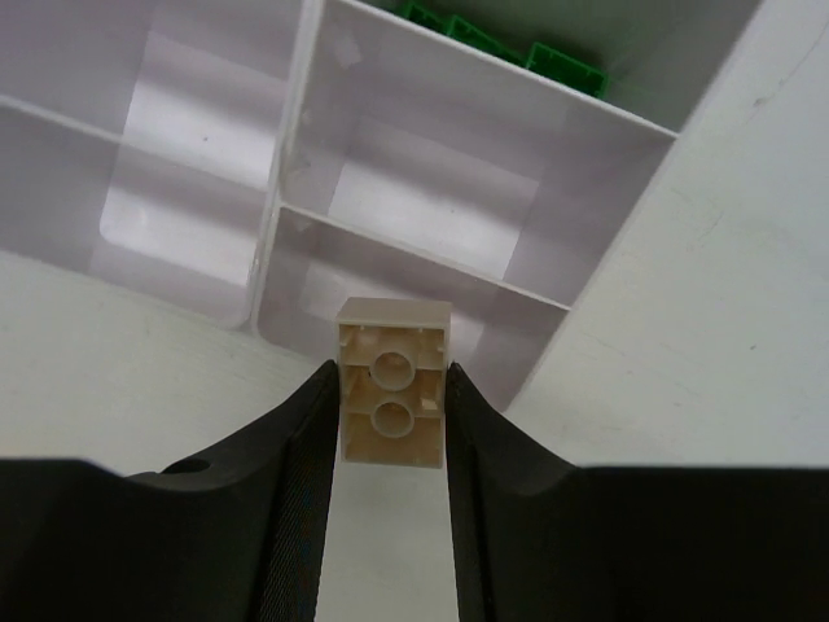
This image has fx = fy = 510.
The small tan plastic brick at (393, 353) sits 11 mm from the gripper's fingertips.
